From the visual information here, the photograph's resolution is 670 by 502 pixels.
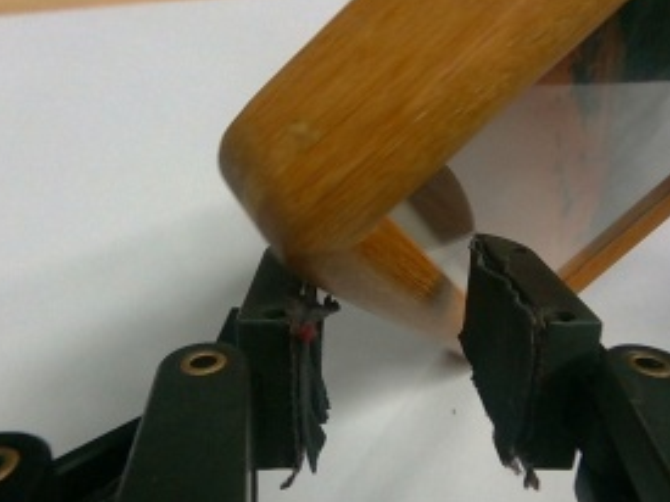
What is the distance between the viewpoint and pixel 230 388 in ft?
0.222

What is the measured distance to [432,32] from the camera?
6.7cm

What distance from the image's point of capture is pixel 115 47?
1.004 ft

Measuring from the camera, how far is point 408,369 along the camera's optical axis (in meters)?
0.201

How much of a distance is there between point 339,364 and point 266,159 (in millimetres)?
136

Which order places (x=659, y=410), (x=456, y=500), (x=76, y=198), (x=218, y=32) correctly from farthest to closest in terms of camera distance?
(x=218, y=32), (x=76, y=198), (x=456, y=500), (x=659, y=410)

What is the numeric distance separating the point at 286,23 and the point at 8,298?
11.22 inches

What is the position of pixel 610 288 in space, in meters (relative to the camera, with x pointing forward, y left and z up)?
(0.270, -0.143, -0.020)

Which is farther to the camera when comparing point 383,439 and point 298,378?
point 383,439

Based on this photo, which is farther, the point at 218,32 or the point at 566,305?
the point at 218,32

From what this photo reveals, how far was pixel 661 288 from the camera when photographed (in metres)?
0.282

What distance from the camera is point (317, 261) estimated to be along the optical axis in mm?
77

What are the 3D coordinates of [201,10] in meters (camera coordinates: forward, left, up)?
(0.365, 0.091, 0.164)

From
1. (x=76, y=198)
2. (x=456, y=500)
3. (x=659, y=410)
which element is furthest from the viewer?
(x=76, y=198)

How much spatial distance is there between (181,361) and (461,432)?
5.58 inches

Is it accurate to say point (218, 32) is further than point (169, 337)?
Yes

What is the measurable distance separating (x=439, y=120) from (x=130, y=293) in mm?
157

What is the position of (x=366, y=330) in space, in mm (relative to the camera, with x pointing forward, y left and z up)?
(209, -13, -31)

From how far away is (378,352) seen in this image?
0.204 meters

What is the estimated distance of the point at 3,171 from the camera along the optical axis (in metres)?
0.218

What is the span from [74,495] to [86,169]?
195mm

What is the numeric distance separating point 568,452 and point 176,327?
0.143 metres

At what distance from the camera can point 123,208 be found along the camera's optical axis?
0.221 m
